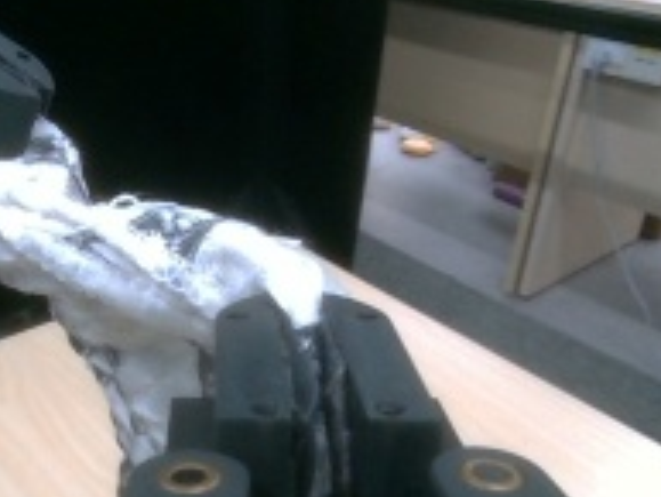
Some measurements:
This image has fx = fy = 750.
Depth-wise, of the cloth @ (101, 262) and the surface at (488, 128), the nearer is the cloth @ (101, 262).
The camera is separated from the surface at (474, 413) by 1.9 feet.
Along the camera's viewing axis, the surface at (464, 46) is 6.3 feet out.
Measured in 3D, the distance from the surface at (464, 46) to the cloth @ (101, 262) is 6.3 feet.
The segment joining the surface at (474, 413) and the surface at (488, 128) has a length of 4.7 feet.
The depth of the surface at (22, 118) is 0.5 feet.
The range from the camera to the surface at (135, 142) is 4.6 feet.
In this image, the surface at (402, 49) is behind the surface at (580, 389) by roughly 1.4 feet.
